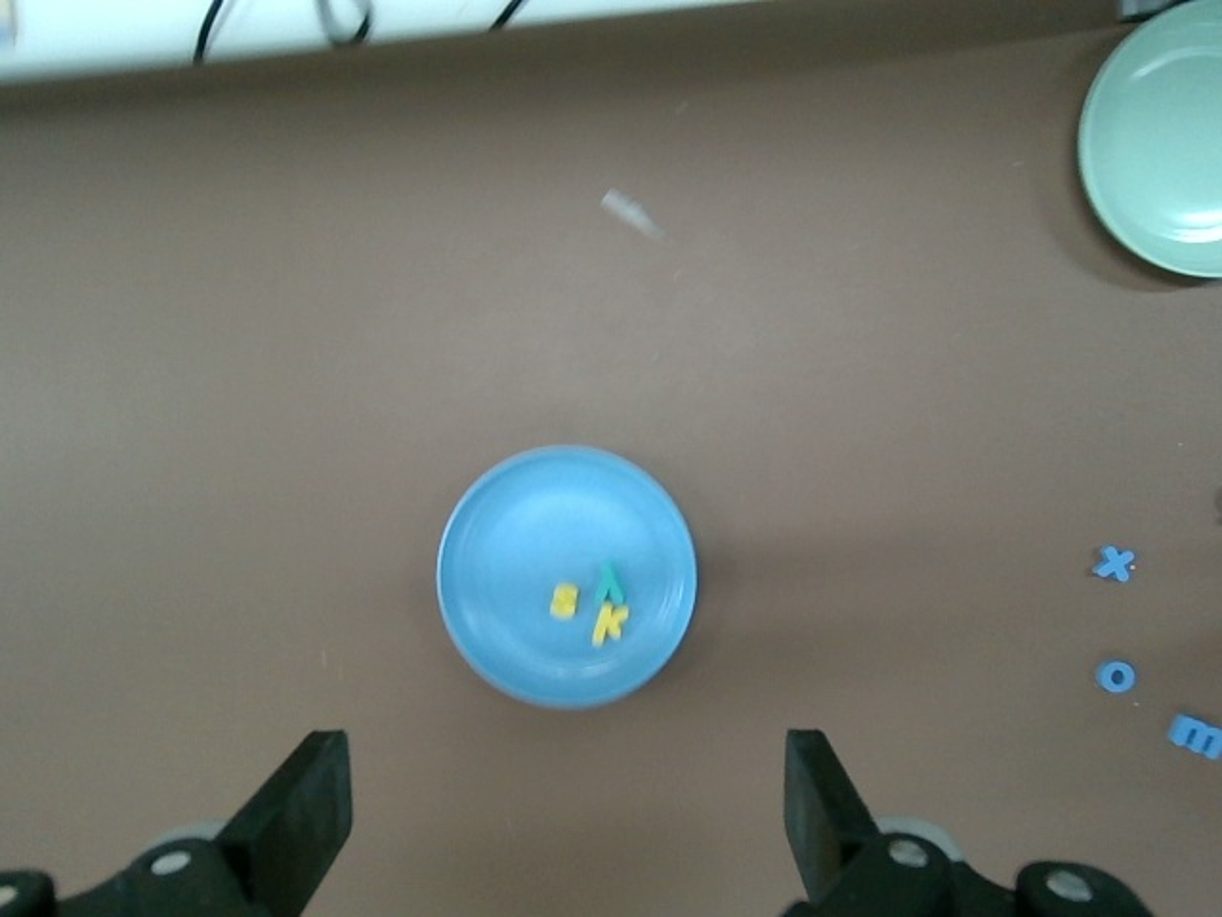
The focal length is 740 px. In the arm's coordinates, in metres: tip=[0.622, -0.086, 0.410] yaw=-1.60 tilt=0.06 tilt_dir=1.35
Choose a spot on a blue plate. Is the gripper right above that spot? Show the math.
Blue plate: at (562, 514)
Where the gripper would land: (634, 507)
Offset right in the image ~ -0.056 m
Offset up in the image ~ -0.007 m
Image right, in the arm's axes = (cos(yaw), sin(yaw)) = (cos(-1.60), sin(-1.60)) = (-0.029, -1.000)
Image up, in the arm's axes = (-sin(yaw), cos(yaw)) = (1.000, -0.029)
Move = offset right * image right + offset up * image up = -0.056 * (-0.029, -1.000) + (-0.007) * (1.000, -0.029) = (-0.005, 0.056) m
New position = tip + move = (0.622, -0.086) + (-0.005, 0.056) = (0.617, -0.030) m
Distance to move = sqrt((-0.005)**2 + 0.056**2) = 0.056 m
Lined up (within 0.02 m)? 0.056 >= 0.02, so no
